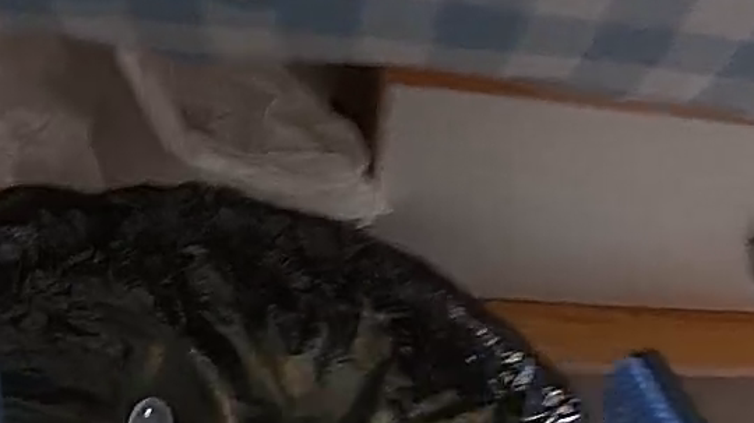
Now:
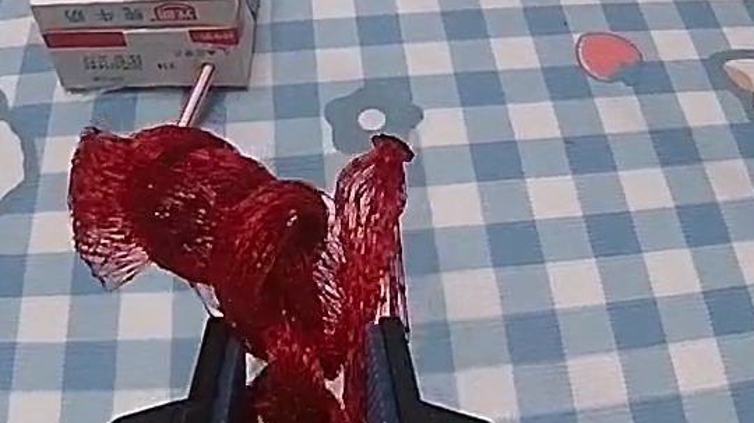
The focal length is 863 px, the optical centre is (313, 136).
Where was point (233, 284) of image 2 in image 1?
moved
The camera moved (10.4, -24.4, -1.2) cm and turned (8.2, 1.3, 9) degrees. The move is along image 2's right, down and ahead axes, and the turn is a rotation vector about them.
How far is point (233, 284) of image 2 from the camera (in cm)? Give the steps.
Same point in image 1: it moved, so can't triangulate
Estimated depth ≈ 11.8 cm
